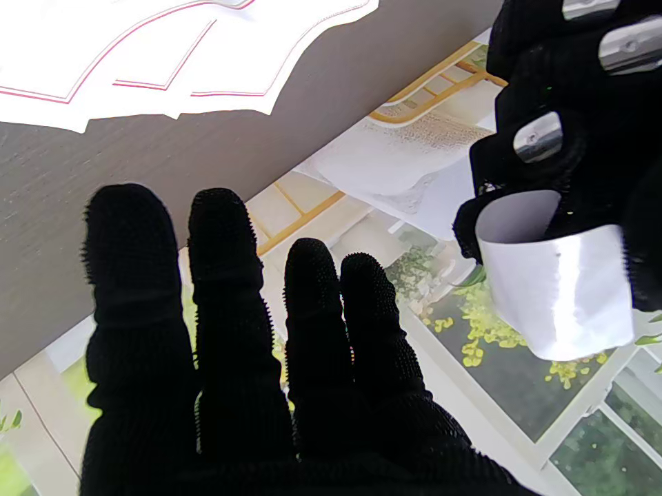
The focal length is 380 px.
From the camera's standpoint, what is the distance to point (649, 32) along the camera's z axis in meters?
0.09

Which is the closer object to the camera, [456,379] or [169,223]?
[169,223]

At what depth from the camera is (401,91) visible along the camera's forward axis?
0.57 metres

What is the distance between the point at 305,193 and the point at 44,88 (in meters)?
0.34

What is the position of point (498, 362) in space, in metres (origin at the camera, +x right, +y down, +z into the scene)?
(0.188, 0.129, 0.434)

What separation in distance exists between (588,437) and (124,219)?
19.77 inches

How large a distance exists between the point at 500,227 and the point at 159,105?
8.48 inches

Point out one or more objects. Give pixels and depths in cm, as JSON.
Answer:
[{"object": "label", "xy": [556, 289], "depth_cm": 8.6}]

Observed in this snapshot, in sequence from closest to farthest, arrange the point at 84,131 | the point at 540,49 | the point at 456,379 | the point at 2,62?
the point at 540,49, the point at 2,62, the point at 84,131, the point at 456,379

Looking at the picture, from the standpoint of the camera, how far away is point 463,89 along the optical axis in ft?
1.92

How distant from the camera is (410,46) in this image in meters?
0.46

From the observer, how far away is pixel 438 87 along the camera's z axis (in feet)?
1.91

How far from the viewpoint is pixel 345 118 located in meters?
0.50

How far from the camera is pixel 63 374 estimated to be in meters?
0.41

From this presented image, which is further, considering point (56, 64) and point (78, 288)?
point (78, 288)

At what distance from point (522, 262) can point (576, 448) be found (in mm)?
439

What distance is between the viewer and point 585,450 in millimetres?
405

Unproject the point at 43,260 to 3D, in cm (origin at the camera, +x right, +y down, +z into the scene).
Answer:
(-22.2, 1.0, 27.9)
